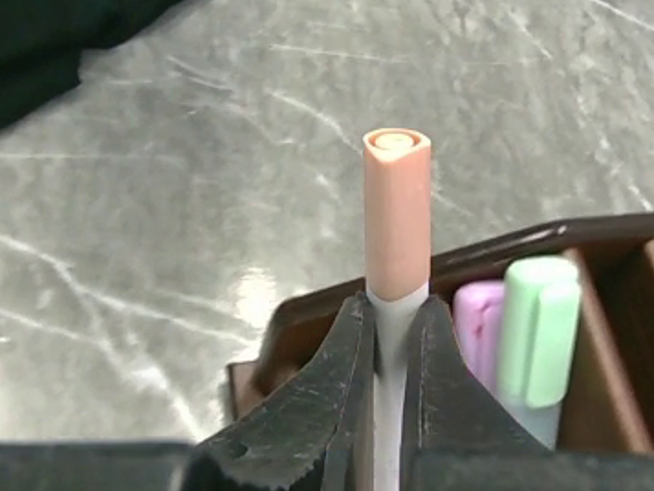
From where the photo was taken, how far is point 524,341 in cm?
21.4

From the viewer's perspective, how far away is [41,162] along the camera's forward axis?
35.7 cm

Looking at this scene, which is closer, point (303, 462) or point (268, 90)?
point (303, 462)

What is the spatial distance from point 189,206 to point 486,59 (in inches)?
8.60

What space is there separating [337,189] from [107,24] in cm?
14.4

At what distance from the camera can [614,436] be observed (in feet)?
0.678

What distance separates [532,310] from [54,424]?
0.649ft

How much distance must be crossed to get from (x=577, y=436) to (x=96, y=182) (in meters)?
0.248

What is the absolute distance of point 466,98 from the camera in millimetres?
435

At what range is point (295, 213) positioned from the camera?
37.1 centimetres

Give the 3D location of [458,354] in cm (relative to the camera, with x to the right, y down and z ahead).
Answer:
(2.0, 1.7, 11.0)

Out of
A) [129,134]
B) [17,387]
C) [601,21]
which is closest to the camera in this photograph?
[17,387]

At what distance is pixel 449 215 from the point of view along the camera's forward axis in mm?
390

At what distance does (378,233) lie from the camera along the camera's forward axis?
0.431ft

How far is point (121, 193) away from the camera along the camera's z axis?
357 mm

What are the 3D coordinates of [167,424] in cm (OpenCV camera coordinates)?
(-6.5, 7.4, 31.0)

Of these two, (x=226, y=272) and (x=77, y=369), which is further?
(x=226, y=272)

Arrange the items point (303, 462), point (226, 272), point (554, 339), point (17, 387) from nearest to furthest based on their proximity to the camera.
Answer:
point (303, 462), point (554, 339), point (17, 387), point (226, 272)

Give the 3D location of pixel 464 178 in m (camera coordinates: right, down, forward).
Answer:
(0.079, -0.038, 0.404)

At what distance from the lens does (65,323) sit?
1.056ft

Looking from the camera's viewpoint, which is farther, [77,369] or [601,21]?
[601,21]
